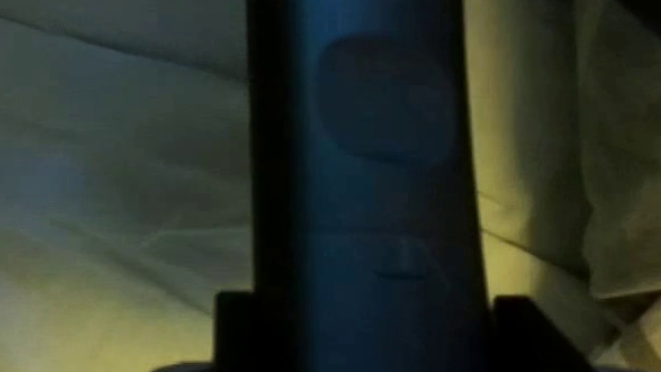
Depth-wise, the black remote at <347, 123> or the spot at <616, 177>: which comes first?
black remote at <347, 123>
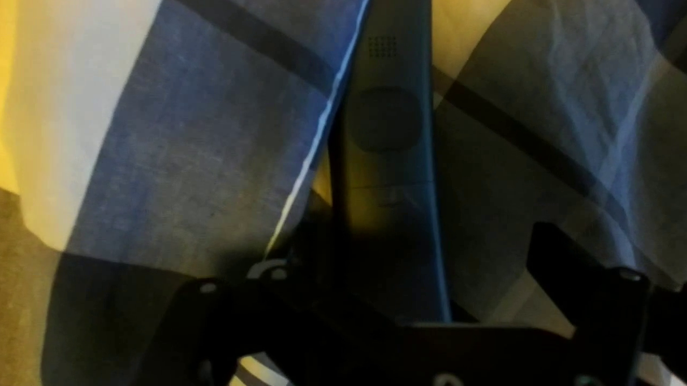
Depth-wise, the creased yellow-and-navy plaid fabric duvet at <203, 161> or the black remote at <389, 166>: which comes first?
creased yellow-and-navy plaid fabric duvet
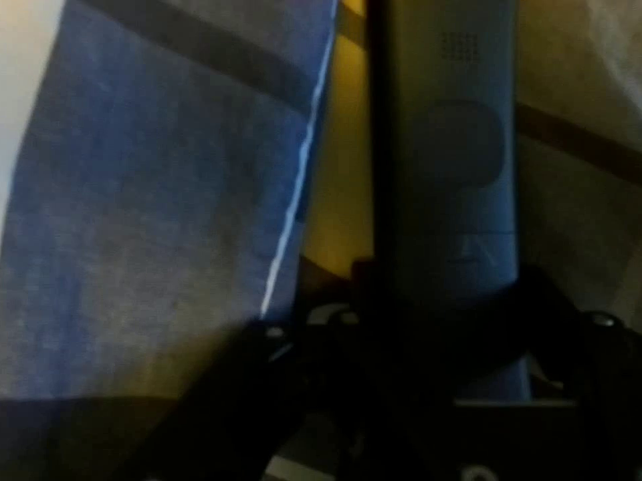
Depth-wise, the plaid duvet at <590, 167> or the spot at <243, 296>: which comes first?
spot at <243, 296>
